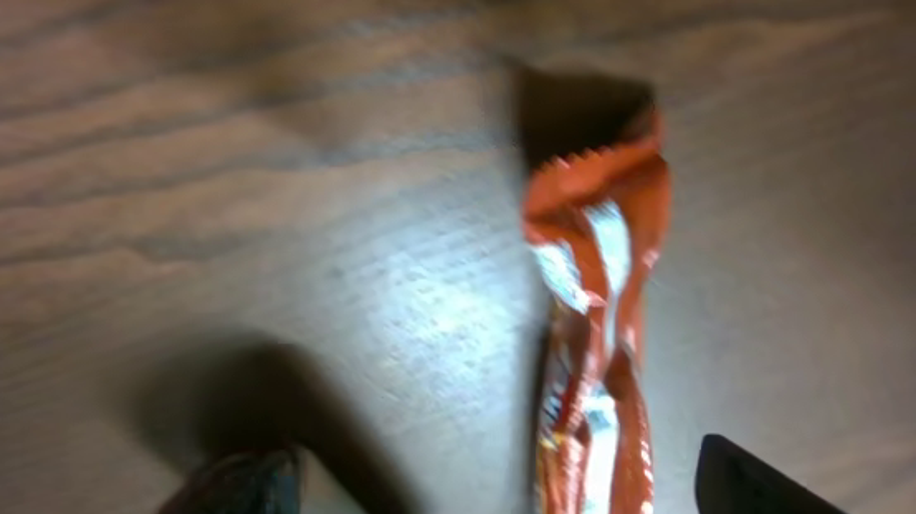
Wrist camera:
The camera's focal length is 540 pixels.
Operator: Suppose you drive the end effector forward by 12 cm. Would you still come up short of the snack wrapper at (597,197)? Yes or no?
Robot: No.
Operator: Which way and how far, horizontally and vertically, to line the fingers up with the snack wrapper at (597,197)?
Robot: 2.7 cm right and 3.9 cm up.
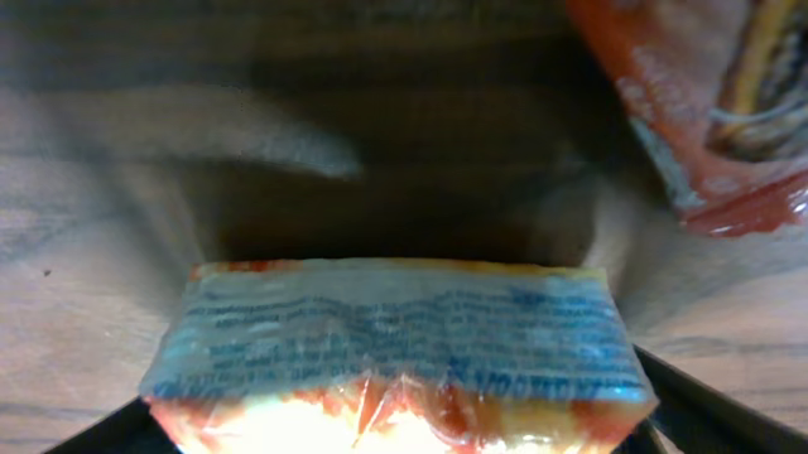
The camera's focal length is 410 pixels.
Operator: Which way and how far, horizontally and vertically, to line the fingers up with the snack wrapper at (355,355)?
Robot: 0.6 cm left and 2.9 cm up.
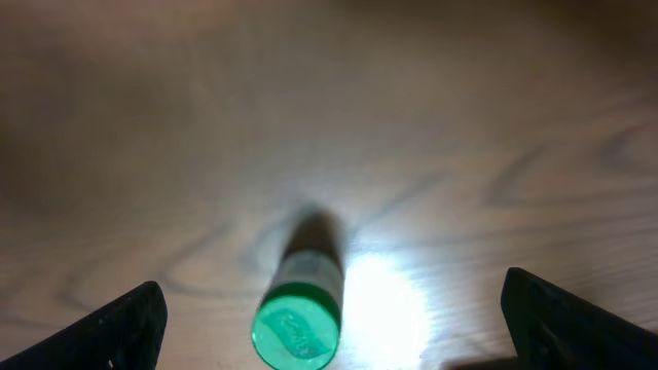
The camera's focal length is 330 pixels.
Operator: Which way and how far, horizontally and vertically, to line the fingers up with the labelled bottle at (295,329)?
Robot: 2.2 cm left and 11.8 cm down.
